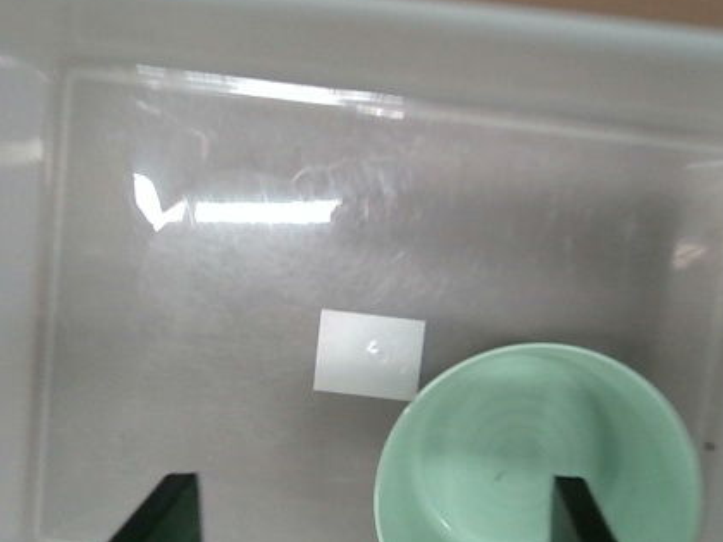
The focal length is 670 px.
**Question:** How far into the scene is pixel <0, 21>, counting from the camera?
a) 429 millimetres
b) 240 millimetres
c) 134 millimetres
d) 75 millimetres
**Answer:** b)

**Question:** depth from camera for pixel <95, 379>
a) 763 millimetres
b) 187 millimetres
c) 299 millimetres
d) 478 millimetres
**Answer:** c)

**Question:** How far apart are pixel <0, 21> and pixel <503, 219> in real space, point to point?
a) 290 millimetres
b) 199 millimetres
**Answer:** b)

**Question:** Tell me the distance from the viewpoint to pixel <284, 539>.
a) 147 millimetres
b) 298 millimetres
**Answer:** b)

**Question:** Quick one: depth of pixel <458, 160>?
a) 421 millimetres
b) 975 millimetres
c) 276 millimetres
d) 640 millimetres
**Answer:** c)

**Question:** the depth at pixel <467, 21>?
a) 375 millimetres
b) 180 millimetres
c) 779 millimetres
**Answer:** b)

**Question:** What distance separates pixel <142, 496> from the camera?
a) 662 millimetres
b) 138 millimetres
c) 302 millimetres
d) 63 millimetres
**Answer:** c)

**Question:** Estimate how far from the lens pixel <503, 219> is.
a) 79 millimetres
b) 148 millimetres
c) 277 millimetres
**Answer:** c)

